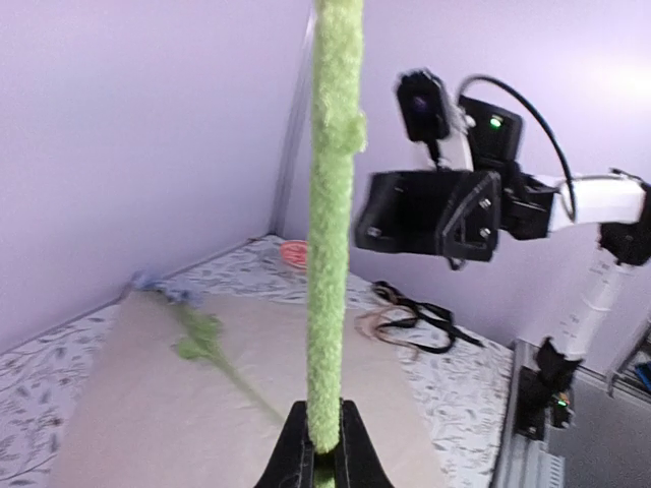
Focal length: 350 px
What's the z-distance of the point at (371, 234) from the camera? 25.2 centimetres.
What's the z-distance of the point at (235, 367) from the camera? 52.0 centimetres.
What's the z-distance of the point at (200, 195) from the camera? 71.7 centimetres.
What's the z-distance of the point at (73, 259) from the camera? 48.9 centimetres.
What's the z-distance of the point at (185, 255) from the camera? 73.9 centimetres.
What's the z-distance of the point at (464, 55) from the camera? 64.0 centimetres.
